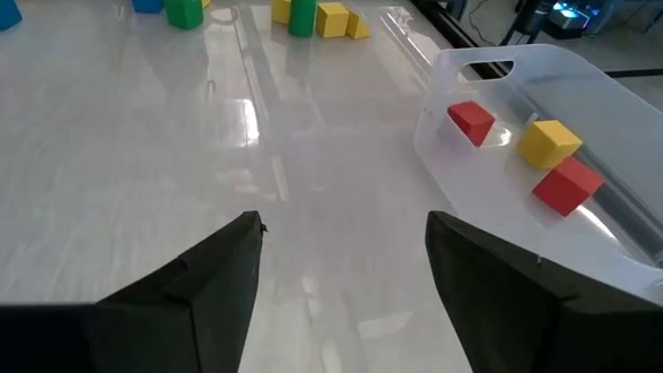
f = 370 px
If the yellow cube at pixel x=548, y=145 is going to bump into the yellow block at pixel x=332, y=12 by moving sideways, it has to move which way in the picture, left or right? -> Left
If the yellow block at pixel x=332, y=12 tows the yellow cube at pixel x=548, y=145 behind it, which way is the pair heading in the image, left or right? -> Left
Considering only the yellow block at pixel x=332, y=12 and the red block at pixel x=570, y=182, is the yellow block at pixel x=332, y=12 in the foreground or the background? -> The background
